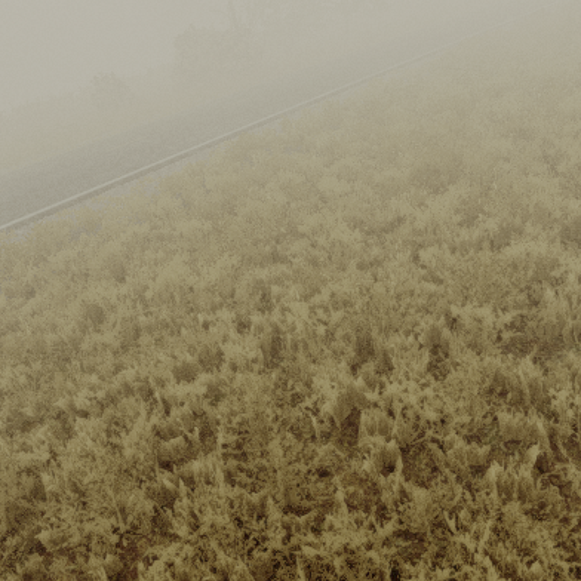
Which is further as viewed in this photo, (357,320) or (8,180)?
(8,180)

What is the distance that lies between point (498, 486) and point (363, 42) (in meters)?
32.9

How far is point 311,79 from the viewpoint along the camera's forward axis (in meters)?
19.7

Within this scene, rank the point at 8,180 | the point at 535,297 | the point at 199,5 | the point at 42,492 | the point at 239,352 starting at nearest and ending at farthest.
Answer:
1. the point at 42,492
2. the point at 239,352
3. the point at 535,297
4. the point at 8,180
5. the point at 199,5

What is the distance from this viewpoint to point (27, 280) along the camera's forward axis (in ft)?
25.1

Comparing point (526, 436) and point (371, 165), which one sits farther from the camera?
point (371, 165)

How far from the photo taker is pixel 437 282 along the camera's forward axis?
5326mm

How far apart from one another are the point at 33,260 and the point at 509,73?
12777 millimetres

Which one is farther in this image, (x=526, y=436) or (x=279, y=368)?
(x=279, y=368)

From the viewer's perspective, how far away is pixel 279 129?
45.7 feet

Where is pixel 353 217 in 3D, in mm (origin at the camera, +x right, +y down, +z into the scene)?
(1017, -1229, 7725)

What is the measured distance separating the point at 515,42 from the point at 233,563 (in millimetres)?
18674

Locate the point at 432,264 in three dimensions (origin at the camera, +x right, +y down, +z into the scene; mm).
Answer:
(1648, -333, 5659)

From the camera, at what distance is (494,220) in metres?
6.15

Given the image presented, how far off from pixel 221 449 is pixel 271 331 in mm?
1803

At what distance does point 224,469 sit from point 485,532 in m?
1.97

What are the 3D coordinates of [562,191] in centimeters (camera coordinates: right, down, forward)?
(371, -138, 660)

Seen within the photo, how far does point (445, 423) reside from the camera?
3.95 m

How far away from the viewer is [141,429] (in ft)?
13.2

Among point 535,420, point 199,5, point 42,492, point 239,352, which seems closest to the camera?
point 535,420

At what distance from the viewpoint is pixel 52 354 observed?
20.1ft
